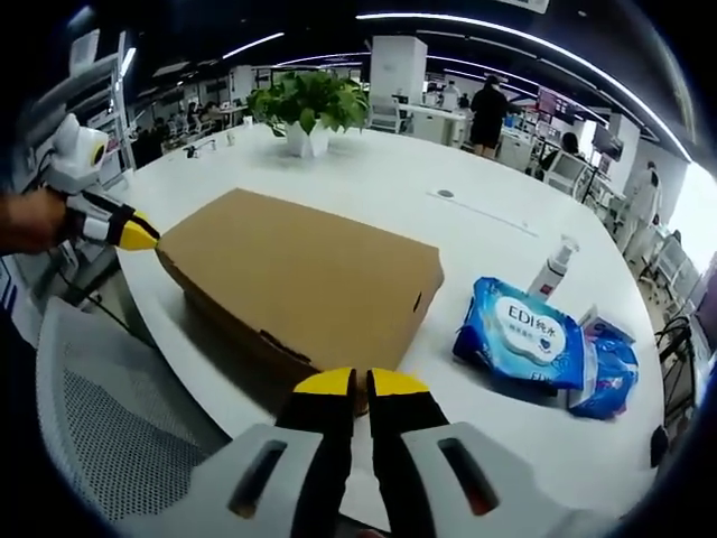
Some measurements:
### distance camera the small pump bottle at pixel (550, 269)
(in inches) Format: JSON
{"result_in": 8.8}

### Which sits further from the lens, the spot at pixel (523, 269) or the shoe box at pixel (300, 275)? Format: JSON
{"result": "spot at pixel (523, 269)"}

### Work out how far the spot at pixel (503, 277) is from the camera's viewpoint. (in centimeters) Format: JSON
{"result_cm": 32.3}

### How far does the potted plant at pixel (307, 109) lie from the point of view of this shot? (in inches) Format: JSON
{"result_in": 20.5}

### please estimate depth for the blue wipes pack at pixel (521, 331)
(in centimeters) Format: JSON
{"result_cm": 20.8}

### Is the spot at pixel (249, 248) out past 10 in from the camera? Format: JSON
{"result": false}

